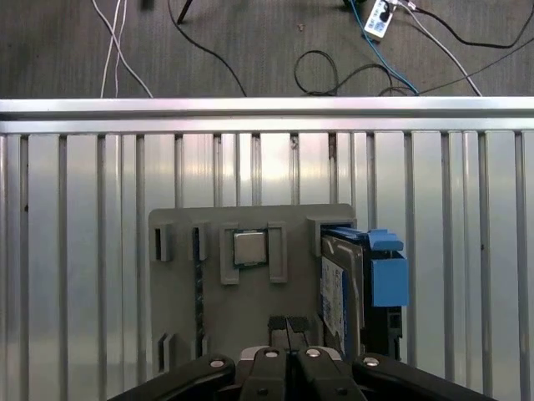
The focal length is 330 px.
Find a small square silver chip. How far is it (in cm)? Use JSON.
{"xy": [251, 247], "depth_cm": 32.4}
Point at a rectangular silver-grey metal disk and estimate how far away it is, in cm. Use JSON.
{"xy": [346, 288], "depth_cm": 21.6}
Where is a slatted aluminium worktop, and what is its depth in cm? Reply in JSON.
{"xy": [84, 251], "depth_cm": 33.9}
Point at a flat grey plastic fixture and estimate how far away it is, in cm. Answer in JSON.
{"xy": [179, 285], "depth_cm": 33.0}
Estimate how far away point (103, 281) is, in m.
0.343
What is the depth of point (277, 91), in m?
1.201
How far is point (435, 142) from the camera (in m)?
0.347
